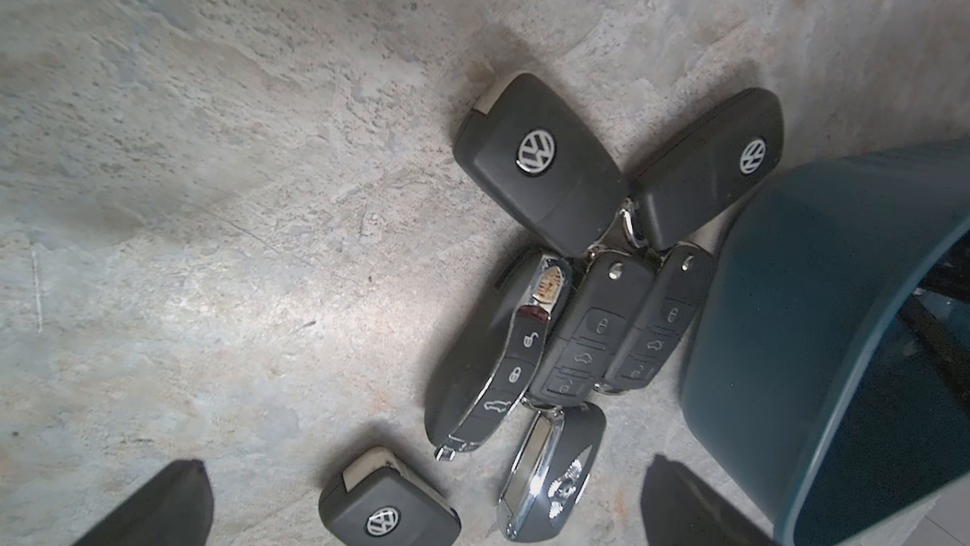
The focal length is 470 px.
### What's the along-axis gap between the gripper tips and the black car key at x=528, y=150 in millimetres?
65mm.

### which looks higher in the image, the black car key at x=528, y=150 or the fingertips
In the image, the black car key at x=528, y=150 appears higher than the fingertips.

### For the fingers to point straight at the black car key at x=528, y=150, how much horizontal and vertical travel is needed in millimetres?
Just 28mm to the right and 42mm up.

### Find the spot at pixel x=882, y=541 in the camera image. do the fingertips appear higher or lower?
The fingertips are higher in the camera image.

